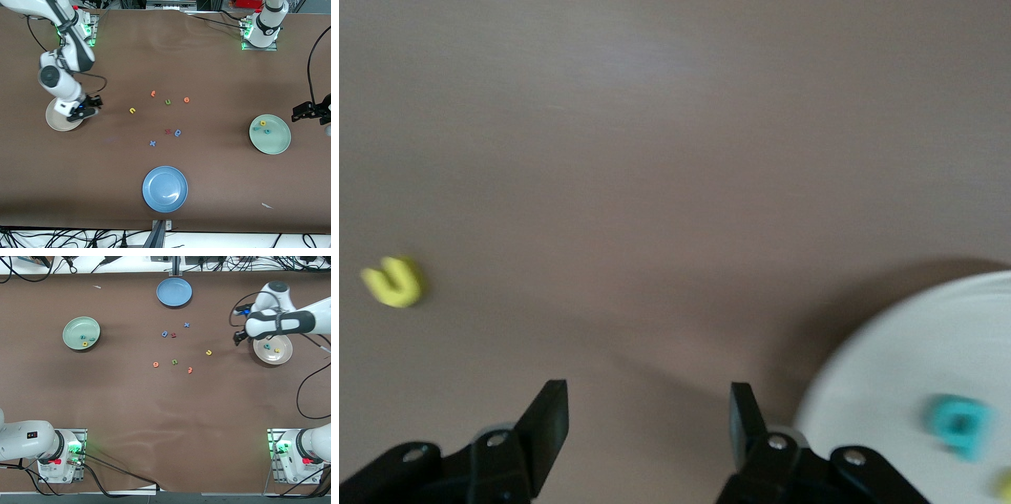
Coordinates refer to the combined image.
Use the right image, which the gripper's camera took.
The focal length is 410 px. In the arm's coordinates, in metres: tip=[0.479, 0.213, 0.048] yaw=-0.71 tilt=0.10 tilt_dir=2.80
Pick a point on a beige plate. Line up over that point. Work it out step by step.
Beige plate: at (906, 368)
Going straight down, the gripper lands at: (666, 348)
Offset right in the image ≈ 0.123 m
Offset up in the image ≈ -0.005 m
Image right, in the arm's axes = (cos(yaw), sin(yaw)) = (cos(-0.71), sin(-0.71)) = (0.758, -0.652)
Image up, in the arm's axes = (-sin(yaw), cos(yaw)) = (0.652, 0.758)
Move = offset right × image right + offset up × image up = 0.123 × (0.758, -0.652) + (-0.005) × (0.652, 0.758) = (0.090, -0.084) m
New position = tip + move = (0.479, 0.213) + (0.090, -0.084) = (0.569, 0.129) m
Distance to move = √(0.090² + (-0.084)²) = 0.123 m
Lined up already (within 0.02 m)? 0.123 ≥ 0.02, so no
